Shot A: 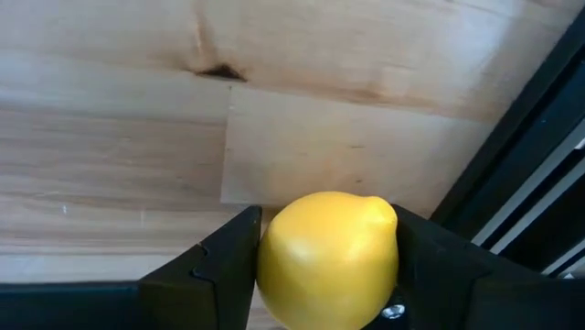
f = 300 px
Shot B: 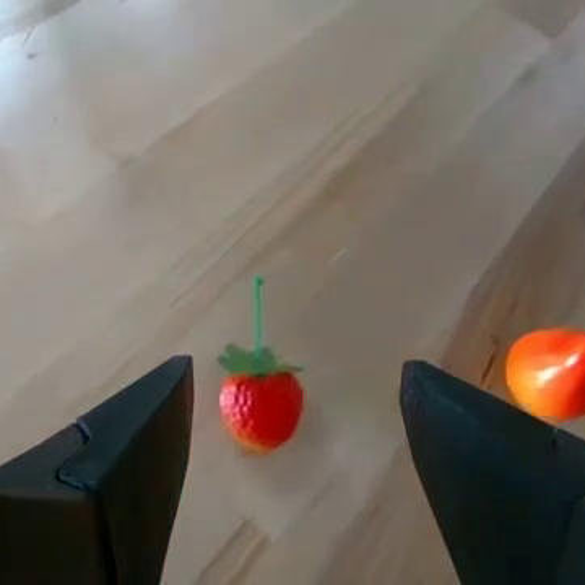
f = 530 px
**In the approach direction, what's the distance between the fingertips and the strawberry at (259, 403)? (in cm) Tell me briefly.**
Looks like 4 cm.

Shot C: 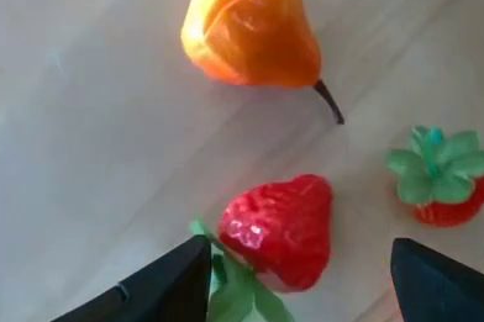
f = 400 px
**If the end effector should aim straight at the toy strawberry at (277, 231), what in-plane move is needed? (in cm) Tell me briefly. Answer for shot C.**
Correction is 1 cm to the left and 1 cm up.

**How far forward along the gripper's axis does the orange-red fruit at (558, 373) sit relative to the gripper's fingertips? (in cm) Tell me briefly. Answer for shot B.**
Around 5 cm to go.

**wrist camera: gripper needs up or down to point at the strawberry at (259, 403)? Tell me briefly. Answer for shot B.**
In the picture, down.

